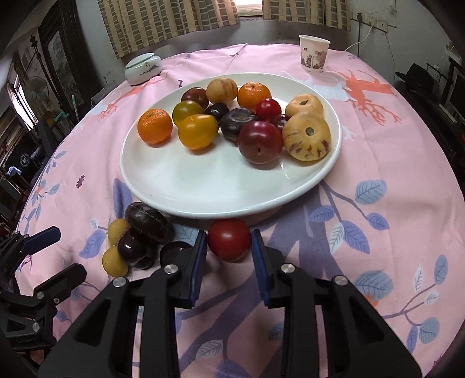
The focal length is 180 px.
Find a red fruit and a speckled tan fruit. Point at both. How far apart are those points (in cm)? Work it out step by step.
Red fruit: at (260, 139), depth ≈ 14.4 cm
Speckled tan fruit: at (305, 133), depth ≈ 13.7 cm
Offset across the image ≈ 3.9 cm
Depth offset = 14.4 − 13.7 = 0.7 cm
Straight-line distance = √(offset across the image² + depth offset²) = √(3.9² + 0.7²) = 4.0 cm
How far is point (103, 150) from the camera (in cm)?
25.5
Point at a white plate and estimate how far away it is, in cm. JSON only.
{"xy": [214, 183], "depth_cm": 16.6}
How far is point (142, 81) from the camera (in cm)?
45.2
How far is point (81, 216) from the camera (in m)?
0.179
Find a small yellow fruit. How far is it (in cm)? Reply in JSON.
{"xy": [113, 264], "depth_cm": 11.7}
